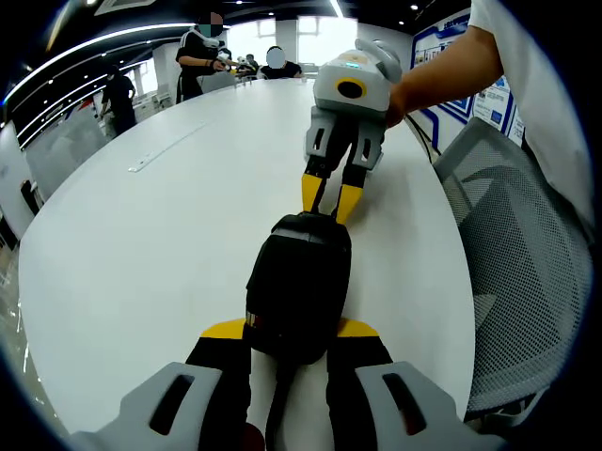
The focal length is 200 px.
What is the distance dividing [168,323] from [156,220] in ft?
0.469

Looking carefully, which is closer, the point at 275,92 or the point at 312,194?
the point at 312,194

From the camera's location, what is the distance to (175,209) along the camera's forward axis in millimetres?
227

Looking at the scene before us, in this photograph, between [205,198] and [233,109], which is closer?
[205,198]

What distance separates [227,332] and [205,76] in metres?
1.624

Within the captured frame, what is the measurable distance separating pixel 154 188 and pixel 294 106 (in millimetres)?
517

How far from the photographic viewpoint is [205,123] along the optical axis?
18.78 inches

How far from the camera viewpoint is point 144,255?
0.177m

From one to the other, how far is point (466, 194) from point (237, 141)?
0.445 m

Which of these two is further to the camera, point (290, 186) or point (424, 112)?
point (424, 112)

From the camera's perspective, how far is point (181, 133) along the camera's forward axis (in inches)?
17.20

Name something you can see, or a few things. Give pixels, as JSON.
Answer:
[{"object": "mesh chair", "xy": [513, 283]}]

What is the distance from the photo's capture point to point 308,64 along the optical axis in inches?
147.10

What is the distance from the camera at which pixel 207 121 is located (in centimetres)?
49.0

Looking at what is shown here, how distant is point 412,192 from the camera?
0.262 m

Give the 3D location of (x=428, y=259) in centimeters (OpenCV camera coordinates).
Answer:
(14.2, 3.3, 18.1)

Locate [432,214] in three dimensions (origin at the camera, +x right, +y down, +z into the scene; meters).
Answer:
(0.186, -0.020, 0.230)

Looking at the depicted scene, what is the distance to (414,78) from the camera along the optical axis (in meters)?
0.186
